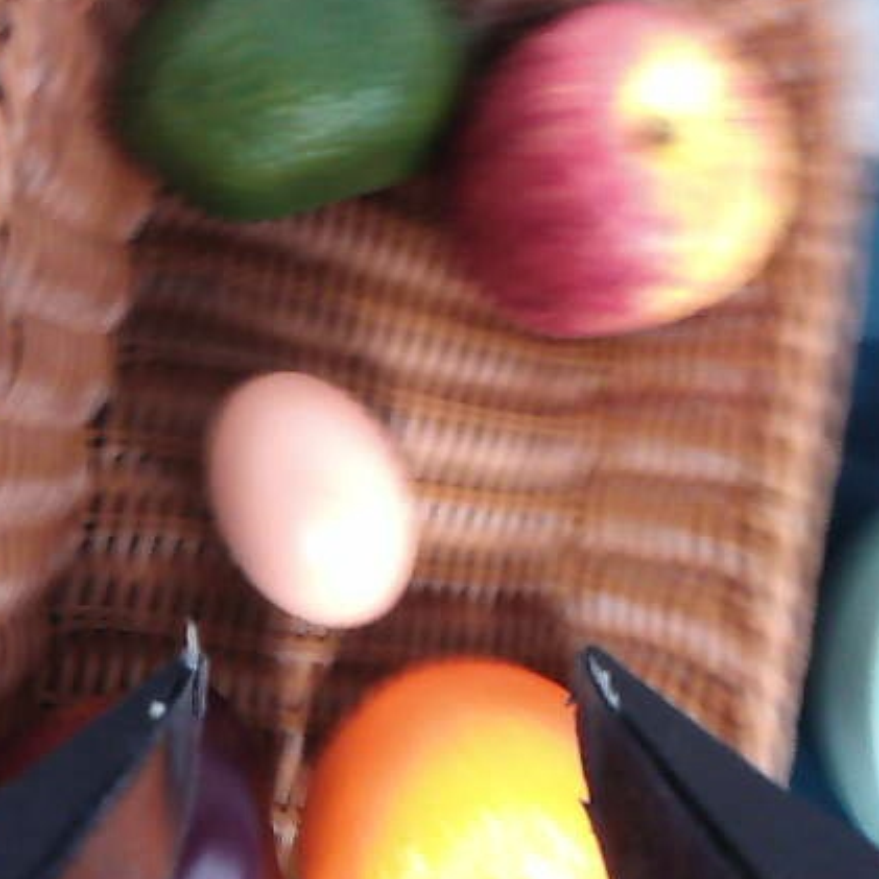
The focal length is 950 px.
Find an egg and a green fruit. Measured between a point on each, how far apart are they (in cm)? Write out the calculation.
Egg: at (305, 474), depth: about 20.6 cm
Green fruit: at (293, 78), depth: about 18.9 cm
Gap across the image: about 7.9 cm
Depth gap = 20.6 - 18.9 = 1.7 cm
Straight-line distance = sqrt(gap across the image^2 + depth gap^2) = sqrt(7.9^2 + 1.7^2) = 8.1 cm
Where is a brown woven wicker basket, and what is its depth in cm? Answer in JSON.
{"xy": [621, 489], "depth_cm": 25.7}
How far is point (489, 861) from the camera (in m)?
0.195
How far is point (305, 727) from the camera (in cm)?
24.6
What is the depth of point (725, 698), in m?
0.228
